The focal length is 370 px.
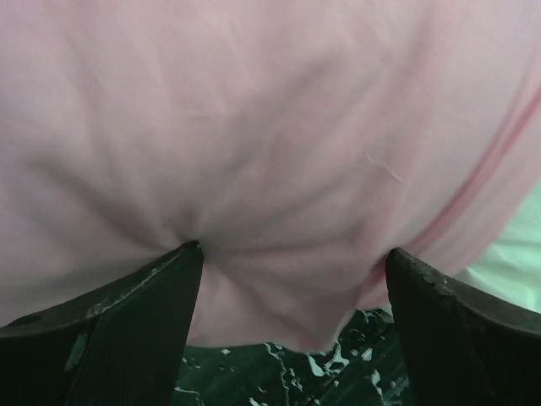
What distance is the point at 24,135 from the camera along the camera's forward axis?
0.120 m

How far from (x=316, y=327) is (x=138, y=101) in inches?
4.53

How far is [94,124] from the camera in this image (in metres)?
0.123

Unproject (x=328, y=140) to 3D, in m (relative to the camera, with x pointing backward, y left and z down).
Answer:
(-0.136, -0.022, -0.023)

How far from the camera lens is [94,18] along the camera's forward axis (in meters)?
0.118

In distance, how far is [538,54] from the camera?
13.9cm

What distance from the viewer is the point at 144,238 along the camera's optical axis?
0.463ft

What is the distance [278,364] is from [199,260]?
0.228m

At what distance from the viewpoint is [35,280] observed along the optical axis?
134 millimetres

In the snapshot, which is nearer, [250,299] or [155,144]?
[155,144]

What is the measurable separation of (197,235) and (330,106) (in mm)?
71

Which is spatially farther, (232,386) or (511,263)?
(232,386)

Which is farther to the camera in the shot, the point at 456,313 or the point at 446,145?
the point at 446,145

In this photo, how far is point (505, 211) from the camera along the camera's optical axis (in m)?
0.156

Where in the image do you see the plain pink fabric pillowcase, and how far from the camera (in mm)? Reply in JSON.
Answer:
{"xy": [239, 126], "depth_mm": 132}

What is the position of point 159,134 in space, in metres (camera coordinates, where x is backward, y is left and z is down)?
(-0.128, 0.038, -0.023)

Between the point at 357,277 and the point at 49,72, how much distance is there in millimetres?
130

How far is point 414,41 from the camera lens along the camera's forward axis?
13.6 cm
